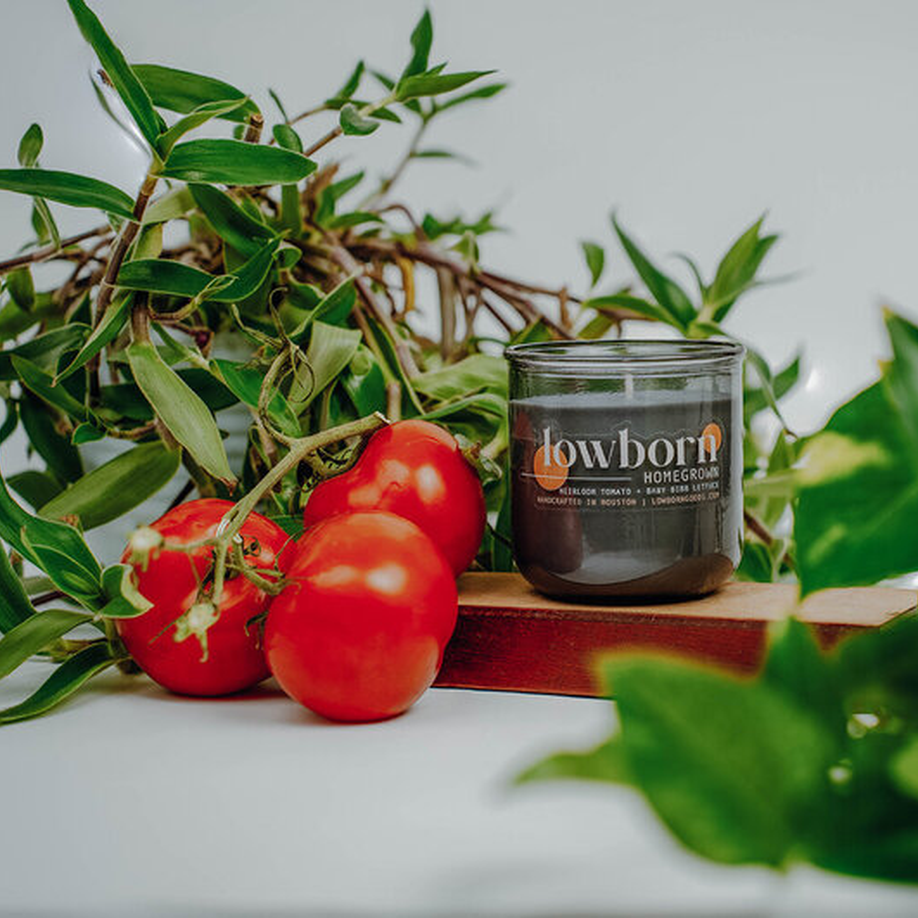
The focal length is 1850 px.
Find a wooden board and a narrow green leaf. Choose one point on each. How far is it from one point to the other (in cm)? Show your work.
Wooden board: at (583, 633), depth ≈ 68.0 cm
Narrow green leaf: at (31, 528), depth ≈ 63.0 cm
Offset in the image plane ≈ 19.0 cm
Depth offset = 68.0 − 63.0 = 5.0 cm
Distance = √(offset in the image plane² + depth offset²) = √(19.0² + 5.0²) = 19.6 cm
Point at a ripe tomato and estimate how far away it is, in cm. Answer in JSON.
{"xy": [362, 618], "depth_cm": 61.6}
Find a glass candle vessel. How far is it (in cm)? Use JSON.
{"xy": [626, 465], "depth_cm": 66.2}
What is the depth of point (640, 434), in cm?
66.4
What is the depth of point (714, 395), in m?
0.687
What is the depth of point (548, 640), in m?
0.685
